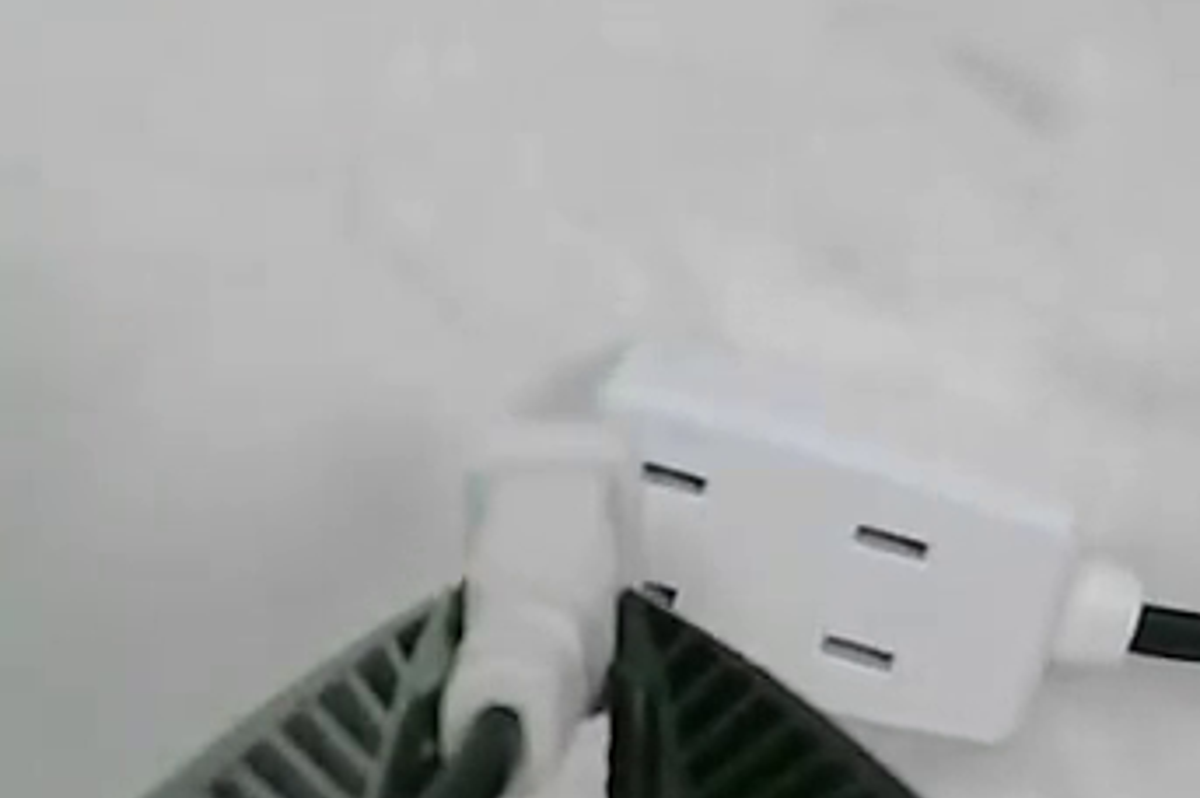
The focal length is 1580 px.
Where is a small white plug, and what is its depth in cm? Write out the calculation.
Location: (537, 635)
Edge pixels: (466, 595), (612, 614)
Apparent size = sqrt((612 - 466)^2 + (614 - 595)^2) = 147 px
Actual size: about 1.2 cm
Distance = focal length * actual size / apparent size = 1580 * 1.2 / 147 = 12.9 cm
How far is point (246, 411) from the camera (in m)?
0.190
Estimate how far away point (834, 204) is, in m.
0.168
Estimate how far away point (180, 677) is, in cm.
20.0
